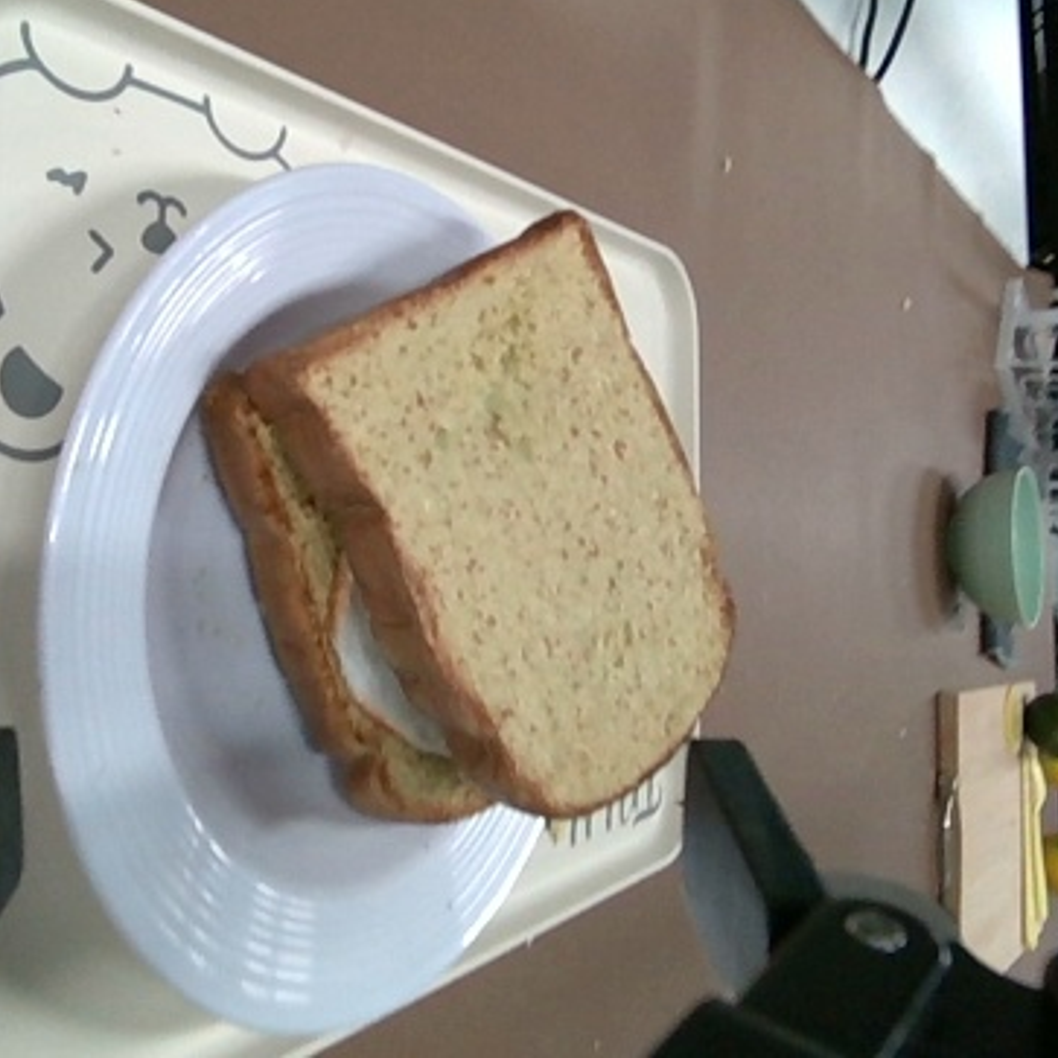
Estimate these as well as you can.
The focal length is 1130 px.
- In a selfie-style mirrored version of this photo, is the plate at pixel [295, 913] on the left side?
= no
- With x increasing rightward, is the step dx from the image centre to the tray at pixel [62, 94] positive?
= no
